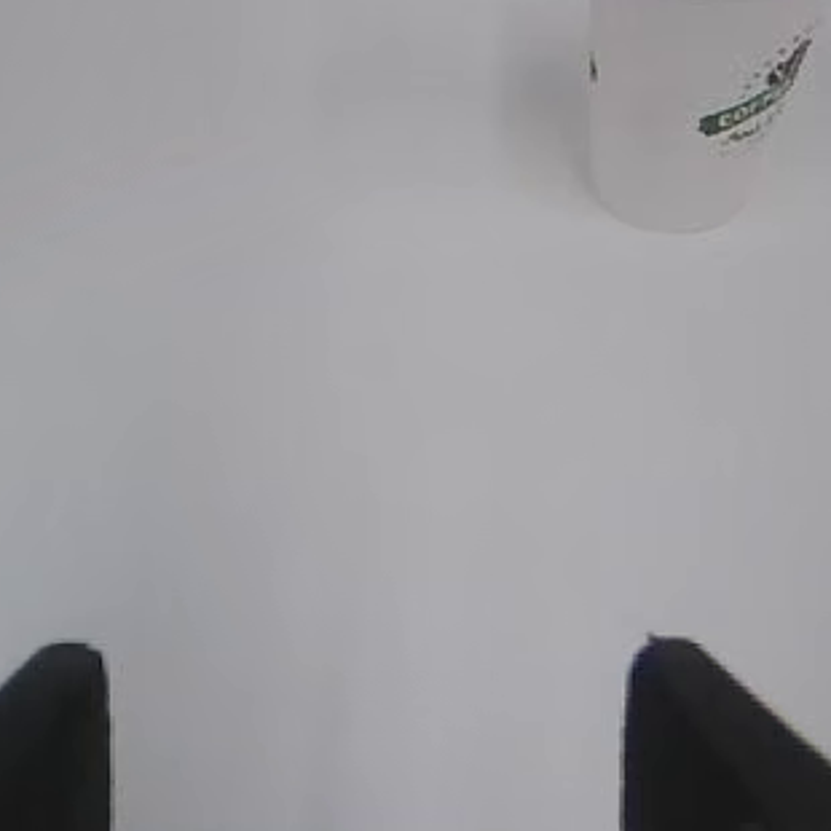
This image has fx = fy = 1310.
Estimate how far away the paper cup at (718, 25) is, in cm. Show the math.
Real span ≈ 6.9 cm
Edges: (588, 25), (818, 25)
Apparent span = 818 − 588 = 230 px
Depth = focal length × real span ÷ apparent span = 1310 × 6.9 ÷ 230 = 39.3 cm
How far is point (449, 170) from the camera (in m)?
0.498
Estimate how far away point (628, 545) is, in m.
0.395
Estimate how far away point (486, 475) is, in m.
0.413
